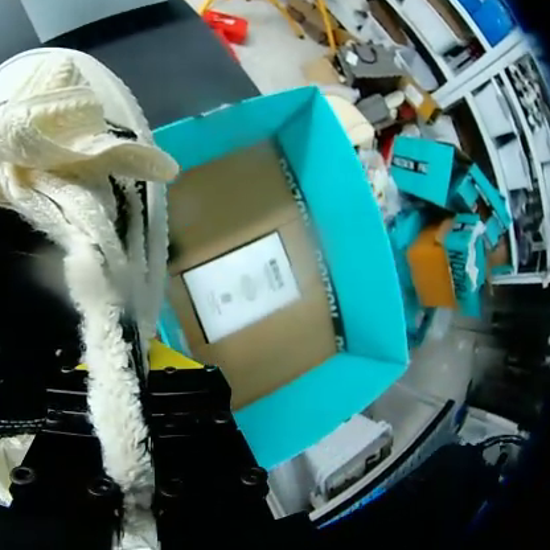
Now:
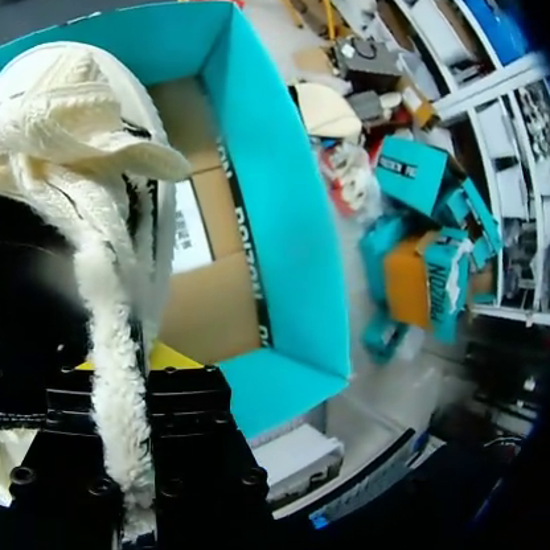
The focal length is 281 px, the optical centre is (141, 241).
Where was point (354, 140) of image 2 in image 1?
[369, 145]
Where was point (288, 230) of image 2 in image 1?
[360, 268]
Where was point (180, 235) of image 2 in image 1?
[276, 279]
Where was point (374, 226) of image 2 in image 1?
[394, 222]
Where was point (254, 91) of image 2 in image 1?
[333, 165]
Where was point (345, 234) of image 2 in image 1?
hidden
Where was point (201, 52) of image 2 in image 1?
[280, 121]
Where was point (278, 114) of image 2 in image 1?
[354, 186]
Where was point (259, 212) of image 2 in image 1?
[336, 254]
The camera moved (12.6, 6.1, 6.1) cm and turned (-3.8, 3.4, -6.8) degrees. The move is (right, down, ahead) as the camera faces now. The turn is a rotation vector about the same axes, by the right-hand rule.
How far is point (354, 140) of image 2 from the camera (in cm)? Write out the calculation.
Same point in image 1: (369, 145)
Lens distortion: too large to triangulate
Depth ≈ 93.2 cm
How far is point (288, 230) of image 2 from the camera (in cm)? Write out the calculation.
Same point in image 1: (360, 268)
Lens distortion: too large to triangulate
Depth ≈ 24.8 cm
